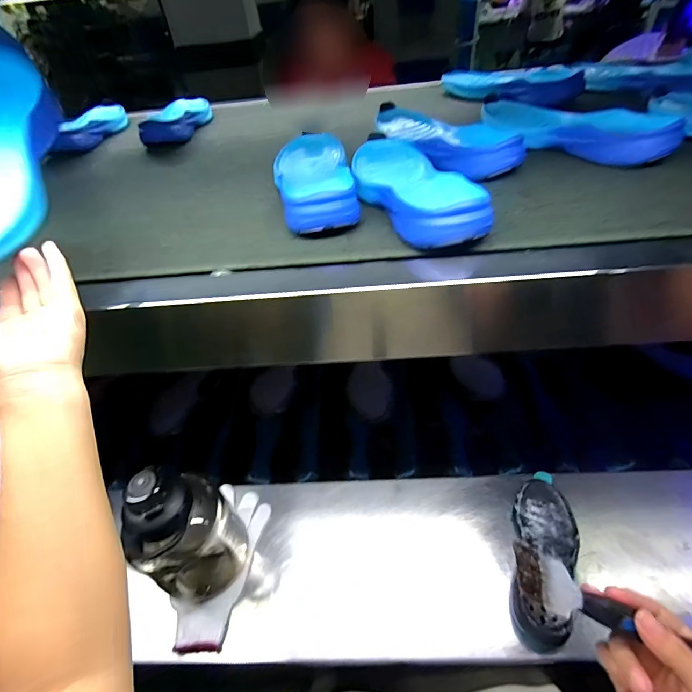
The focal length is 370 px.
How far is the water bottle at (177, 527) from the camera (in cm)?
49.5
